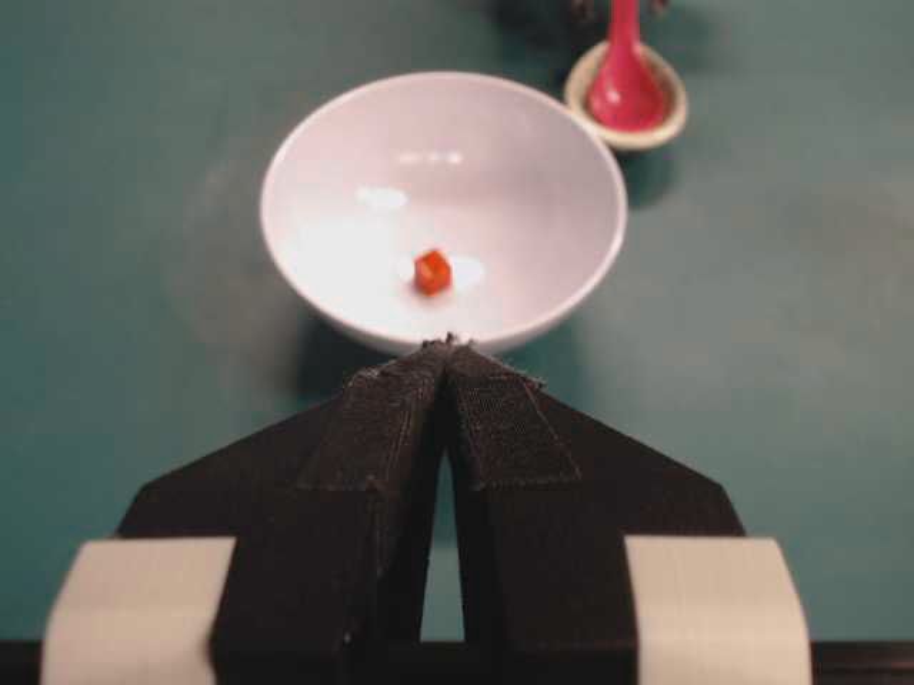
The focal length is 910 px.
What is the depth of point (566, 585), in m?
0.08
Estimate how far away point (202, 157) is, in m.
0.35
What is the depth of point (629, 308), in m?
0.32
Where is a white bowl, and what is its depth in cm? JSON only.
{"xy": [467, 164], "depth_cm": 32.4}
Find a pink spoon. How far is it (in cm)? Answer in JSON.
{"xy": [626, 100], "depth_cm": 35.7}
